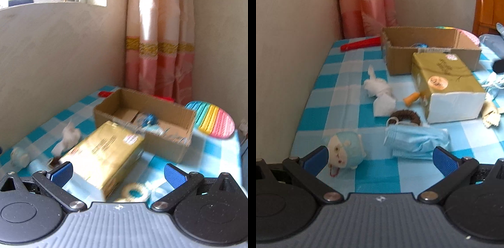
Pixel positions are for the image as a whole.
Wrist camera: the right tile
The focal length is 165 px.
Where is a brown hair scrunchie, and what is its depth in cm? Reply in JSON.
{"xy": [406, 116], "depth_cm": 25.5}
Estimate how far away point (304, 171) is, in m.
0.08
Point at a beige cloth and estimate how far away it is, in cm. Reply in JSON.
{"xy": [491, 114], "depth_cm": 22.7}
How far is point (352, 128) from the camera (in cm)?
25.4
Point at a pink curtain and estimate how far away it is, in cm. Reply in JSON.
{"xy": [369, 4], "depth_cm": 51.6}
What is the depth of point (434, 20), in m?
1.10
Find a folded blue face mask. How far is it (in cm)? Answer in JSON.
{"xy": [415, 142], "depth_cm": 19.4}
